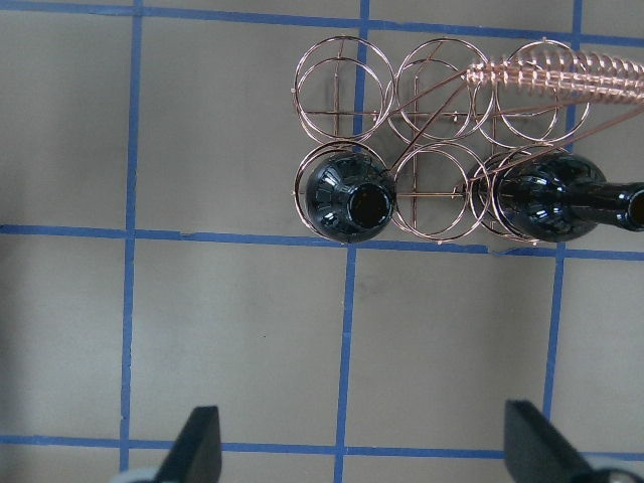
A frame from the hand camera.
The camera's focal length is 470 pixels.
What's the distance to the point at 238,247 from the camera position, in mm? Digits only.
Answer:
515
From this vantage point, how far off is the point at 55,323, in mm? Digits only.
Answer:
514
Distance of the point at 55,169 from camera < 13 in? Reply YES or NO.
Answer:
NO
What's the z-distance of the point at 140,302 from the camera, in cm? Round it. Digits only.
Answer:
52
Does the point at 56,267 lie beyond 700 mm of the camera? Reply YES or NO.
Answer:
NO
